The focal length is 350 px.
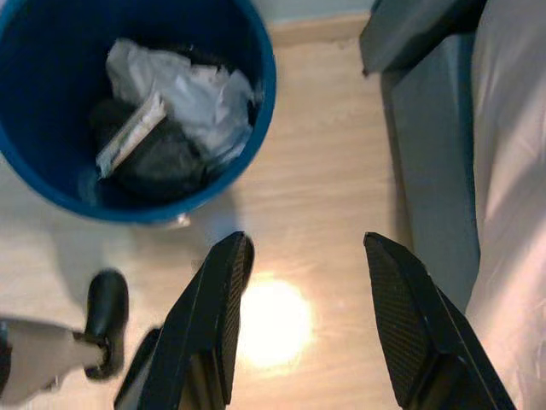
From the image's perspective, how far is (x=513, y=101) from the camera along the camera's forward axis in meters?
0.32

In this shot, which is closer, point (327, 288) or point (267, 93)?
point (267, 93)

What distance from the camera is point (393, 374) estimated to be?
0.08 metres

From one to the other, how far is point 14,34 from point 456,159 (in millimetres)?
537

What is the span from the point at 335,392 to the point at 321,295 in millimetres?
177

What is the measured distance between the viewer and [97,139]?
51.6 cm

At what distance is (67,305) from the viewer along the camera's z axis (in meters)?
0.59

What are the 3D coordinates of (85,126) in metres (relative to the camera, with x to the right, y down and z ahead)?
(-0.287, -0.112, 0.517)

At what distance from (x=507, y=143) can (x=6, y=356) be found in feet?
1.69

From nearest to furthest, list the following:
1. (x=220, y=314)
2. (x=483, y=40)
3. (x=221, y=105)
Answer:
(x=220, y=314), (x=483, y=40), (x=221, y=105)

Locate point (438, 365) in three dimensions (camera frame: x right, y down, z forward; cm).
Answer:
(3.2, 3.2, 6.7)

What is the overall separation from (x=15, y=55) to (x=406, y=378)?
1.594ft

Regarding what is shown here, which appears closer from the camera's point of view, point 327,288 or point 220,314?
point 220,314

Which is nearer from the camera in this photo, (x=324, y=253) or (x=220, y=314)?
(x=220, y=314)

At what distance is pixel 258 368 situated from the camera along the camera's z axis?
61.8 centimetres

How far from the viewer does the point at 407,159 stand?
23.08 inches

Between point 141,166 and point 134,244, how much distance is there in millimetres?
189

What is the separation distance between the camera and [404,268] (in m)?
0.08

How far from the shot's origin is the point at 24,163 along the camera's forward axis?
0.34 m

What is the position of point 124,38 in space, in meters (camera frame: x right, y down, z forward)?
(-0.220, -0.238, 0.501)

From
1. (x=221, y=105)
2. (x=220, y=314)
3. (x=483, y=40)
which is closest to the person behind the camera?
(x=220, y=314)

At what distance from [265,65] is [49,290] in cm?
53.2

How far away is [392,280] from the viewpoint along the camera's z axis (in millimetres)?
87
